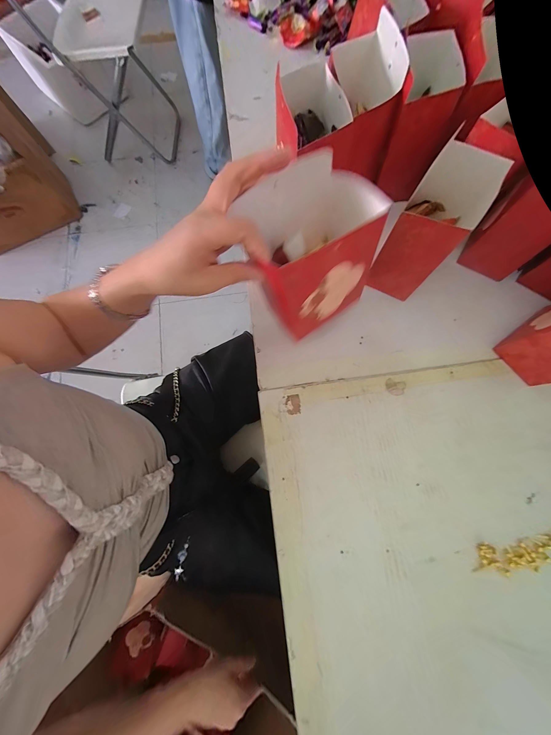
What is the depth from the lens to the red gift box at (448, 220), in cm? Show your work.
Edge pixels: (484, 150), (388, 295)
Real size across the line of sight: about 21.1 cm
Apparent size = sqrt((484 - 388)^2 + (295 - 150)^2) = 174 px
Focal length: about 240 px
Depth = focal length * real size / apparent size = 240 * 21.1 / 174 = 29.1 cm
